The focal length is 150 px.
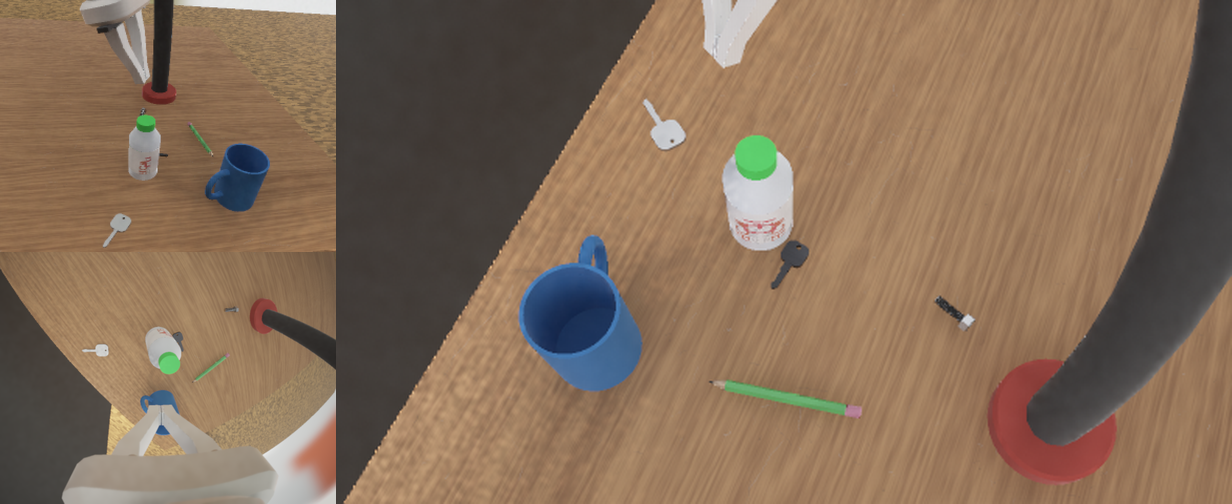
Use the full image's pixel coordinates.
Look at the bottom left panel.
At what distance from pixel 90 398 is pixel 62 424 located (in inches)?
11.55

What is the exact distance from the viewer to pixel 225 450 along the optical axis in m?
0.051

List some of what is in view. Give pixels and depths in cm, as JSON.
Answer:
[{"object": "bottle", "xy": [163, 350], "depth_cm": 22.2}, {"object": "pencil", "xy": [211, 367], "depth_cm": 36.7}, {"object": "key", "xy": [178, 339], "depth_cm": 31.3}, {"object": "bolt", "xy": [231, 309], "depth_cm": 29.1}]

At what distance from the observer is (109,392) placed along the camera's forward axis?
1.169ft

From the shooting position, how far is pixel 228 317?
0.310 metres

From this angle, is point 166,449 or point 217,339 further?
point 166,449

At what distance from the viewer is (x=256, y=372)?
1.388ft

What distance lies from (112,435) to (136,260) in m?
1.713

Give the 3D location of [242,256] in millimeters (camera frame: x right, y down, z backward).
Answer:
(171, -258, -233)

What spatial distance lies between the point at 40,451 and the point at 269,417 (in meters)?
2.841

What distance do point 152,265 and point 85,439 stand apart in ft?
2.308

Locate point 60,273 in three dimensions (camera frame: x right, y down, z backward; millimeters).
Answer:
(-189, -196, -186)

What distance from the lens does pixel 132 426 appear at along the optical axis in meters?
1.541

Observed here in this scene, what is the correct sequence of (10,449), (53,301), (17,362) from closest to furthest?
1. (53,301)
2. (10,449)
3. (17,362)

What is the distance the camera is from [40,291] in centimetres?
19.0

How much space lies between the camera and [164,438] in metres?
0.508

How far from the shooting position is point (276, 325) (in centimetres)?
26.3

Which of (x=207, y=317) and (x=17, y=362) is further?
(x=17, y=362)
